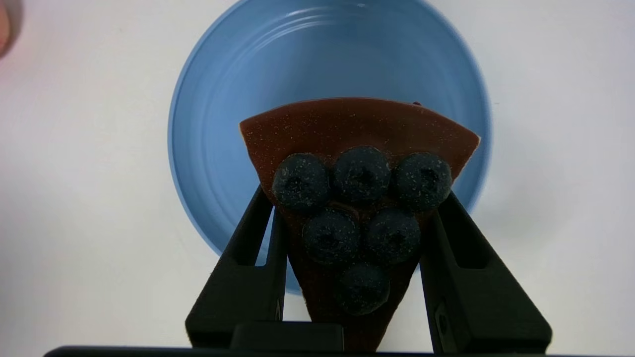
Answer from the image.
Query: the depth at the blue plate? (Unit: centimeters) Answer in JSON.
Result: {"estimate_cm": 22.6}
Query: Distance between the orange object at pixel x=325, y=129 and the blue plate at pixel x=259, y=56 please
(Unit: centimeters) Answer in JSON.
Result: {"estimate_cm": 15.4}
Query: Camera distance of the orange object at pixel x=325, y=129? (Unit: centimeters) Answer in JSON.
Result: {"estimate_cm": 9.7}
